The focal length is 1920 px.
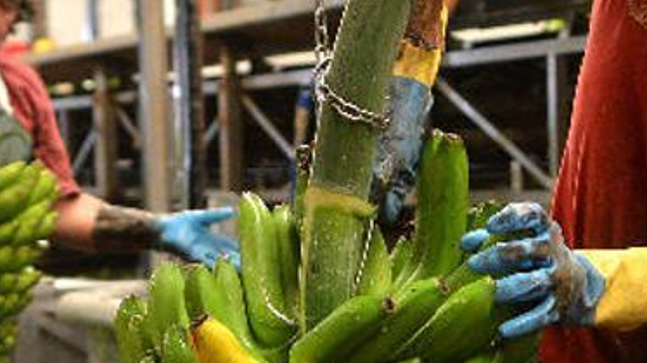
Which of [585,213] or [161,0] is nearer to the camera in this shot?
[585,213]

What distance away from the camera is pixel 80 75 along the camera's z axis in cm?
871

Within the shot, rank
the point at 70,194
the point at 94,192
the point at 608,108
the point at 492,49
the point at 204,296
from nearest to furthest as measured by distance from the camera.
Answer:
the point at 204,296 < the point at 608,108 < the point at 70,194 < the point at 492,49 < the point at 94,192

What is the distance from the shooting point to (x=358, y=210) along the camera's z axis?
203cm

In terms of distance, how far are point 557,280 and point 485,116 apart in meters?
3.37

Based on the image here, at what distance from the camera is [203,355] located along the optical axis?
73.8 inches

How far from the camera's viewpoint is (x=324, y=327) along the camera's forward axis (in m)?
1.90

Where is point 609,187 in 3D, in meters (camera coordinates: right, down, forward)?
(0.39, 0.01, 2.63)

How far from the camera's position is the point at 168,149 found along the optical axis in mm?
5521

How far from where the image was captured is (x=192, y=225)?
3.71 metres

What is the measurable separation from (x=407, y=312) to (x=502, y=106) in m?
3.48

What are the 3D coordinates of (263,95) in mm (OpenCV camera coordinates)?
(-209, -300, 6714)

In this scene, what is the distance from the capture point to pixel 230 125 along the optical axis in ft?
22.2

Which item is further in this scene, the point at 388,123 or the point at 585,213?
the point at 585,213

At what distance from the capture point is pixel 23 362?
5.15m

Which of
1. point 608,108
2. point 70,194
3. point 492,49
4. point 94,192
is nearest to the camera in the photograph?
point 608,108

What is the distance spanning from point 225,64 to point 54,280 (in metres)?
1.67

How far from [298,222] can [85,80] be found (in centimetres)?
719

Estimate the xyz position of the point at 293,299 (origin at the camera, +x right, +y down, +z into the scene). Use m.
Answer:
(-0.03, 0.13, 2.08)

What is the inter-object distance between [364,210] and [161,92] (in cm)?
352

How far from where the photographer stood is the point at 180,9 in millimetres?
5096

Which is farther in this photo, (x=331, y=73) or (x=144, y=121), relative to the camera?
(x=144, y=121)

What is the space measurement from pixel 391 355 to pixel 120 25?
1468 centimetres
